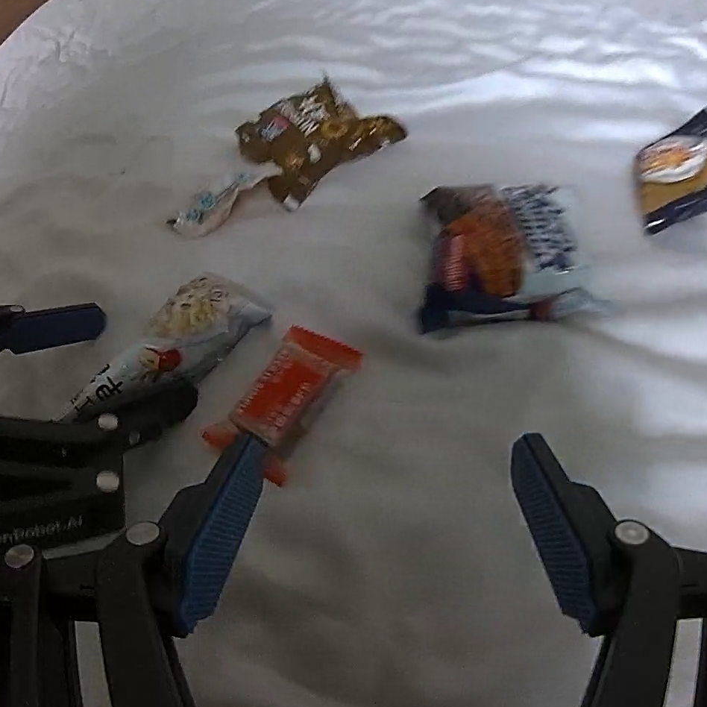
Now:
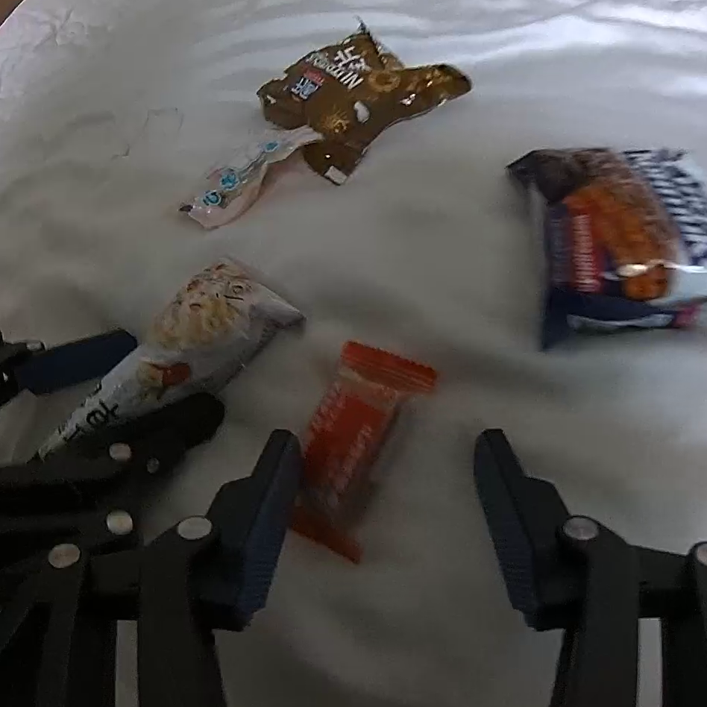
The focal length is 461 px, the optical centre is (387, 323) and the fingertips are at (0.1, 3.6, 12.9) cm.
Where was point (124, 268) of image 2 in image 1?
[117, 268]
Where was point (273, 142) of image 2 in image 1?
[244, 173]
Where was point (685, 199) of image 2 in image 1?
[543, 222]
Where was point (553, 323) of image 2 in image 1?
[430, 315]
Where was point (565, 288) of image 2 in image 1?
[437, 288]
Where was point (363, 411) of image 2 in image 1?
[304, 372]
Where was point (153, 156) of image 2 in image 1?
[146, 177]
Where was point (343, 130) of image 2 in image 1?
[298, 167]
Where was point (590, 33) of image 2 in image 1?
[518, 87]
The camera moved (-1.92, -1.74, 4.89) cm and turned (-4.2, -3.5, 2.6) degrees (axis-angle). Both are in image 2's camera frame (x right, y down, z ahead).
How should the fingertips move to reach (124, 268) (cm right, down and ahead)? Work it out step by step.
In image 1: (117, 268)
Lens distortion: too large to triangulate
Depth ≈ 18.5 cm
Right of the camera ≈ -12.0 cm
Down from the camera ≈ -2.5 cm
From the fingertips = (right, down, depth) − fingertips = (-12.0, -2.5, 18.5) − (0.1, 3.6, 12.9) = (-12.1, -6.1, 5.6) cm
Between the fingers? no
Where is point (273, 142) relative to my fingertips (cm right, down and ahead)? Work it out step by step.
In image 1: (244, 173)
Lens distortion: too large to triangulate
Depth ≈ 18.3 cm
Right of the camera ≈ -4.9 cm
Down from the camera ≈ -7.8 cm
From the fingertips = (right, down, depth) − fingertips = (-4.9, -7.8, 18.3) − (0.1, 3.6, 12.9) = (-5.0, -11.4, 5.4) cm
Between the fingers? no
